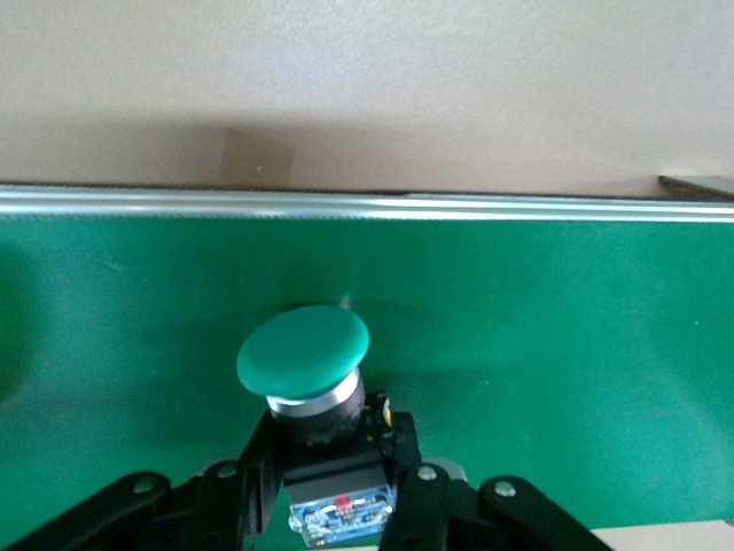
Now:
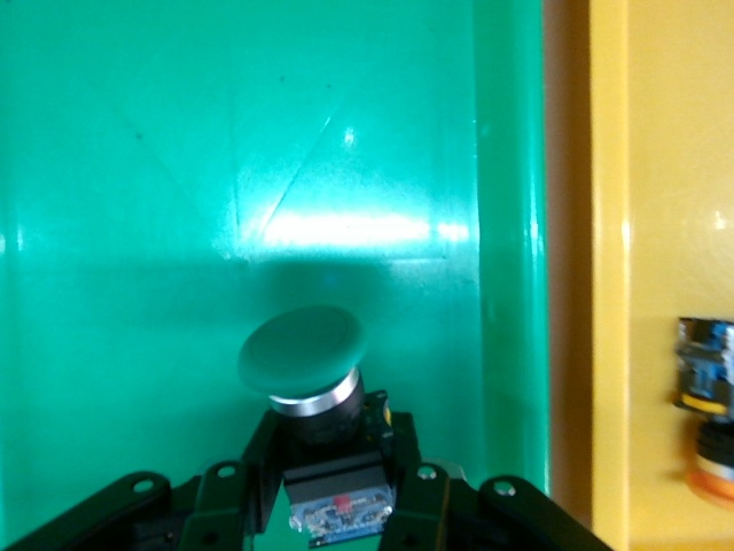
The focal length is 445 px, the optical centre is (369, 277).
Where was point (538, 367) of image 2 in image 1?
out of view
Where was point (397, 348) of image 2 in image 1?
out of view
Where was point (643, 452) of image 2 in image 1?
out of view
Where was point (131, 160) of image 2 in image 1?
out of view
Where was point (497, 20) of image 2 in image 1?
out of view
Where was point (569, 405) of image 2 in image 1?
out of view
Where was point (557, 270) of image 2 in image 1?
out of view
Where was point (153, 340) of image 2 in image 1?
out of view
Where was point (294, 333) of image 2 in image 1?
moved
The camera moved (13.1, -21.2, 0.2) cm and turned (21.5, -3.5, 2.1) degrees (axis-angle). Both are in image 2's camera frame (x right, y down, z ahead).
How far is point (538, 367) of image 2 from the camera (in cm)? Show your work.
In image 1: out of view, so can't triangulate
Depth by eye: about 18.1 cm
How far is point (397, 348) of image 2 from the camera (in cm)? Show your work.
In image 1: out of view, so can't triangulate
Depth by eye: about 19.9 cm
